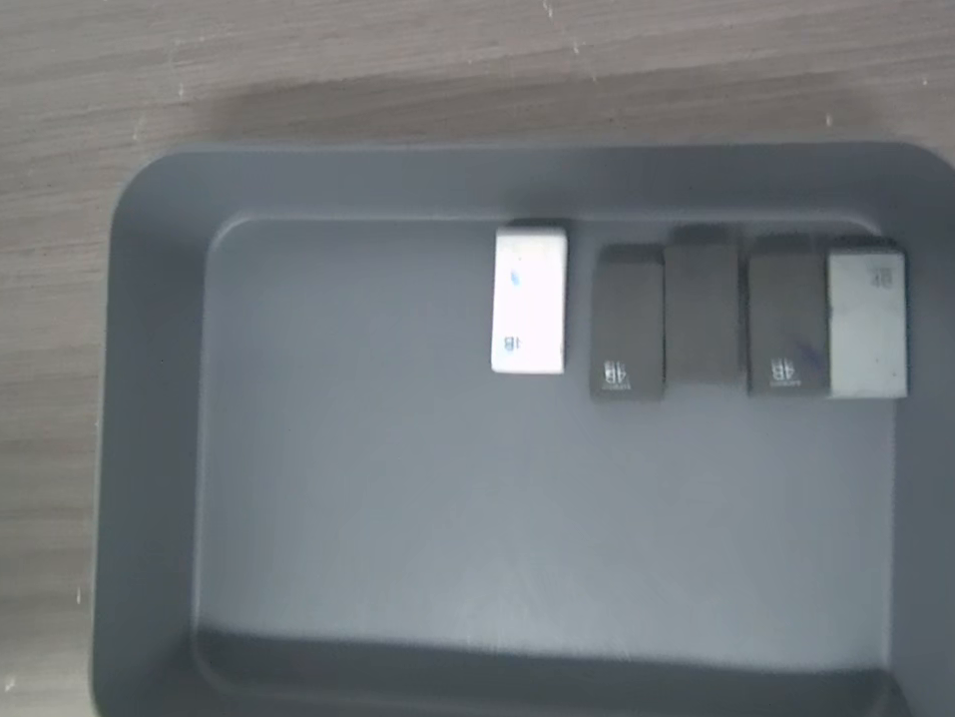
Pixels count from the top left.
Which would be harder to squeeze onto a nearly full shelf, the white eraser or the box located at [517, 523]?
the box
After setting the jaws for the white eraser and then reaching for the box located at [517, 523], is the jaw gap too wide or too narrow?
too narrow
